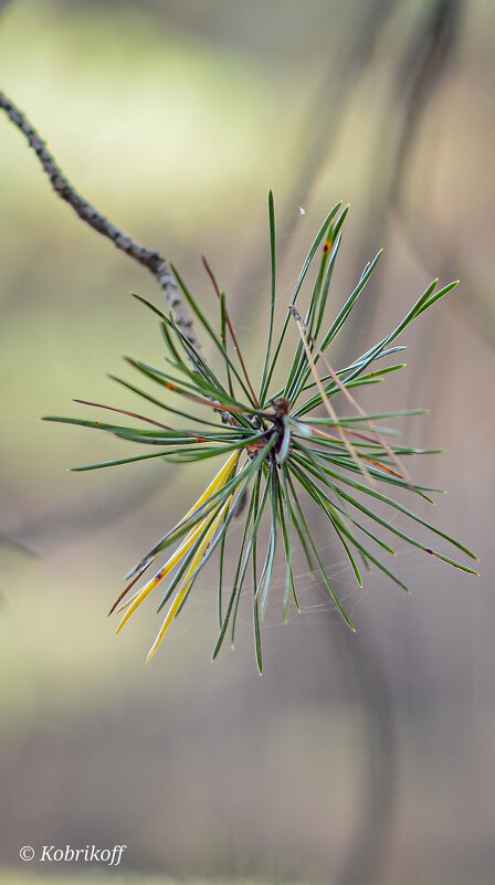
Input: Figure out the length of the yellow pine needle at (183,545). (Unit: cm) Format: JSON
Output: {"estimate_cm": 4.3}
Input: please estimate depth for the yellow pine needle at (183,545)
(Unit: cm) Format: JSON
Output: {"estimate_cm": 16.8}
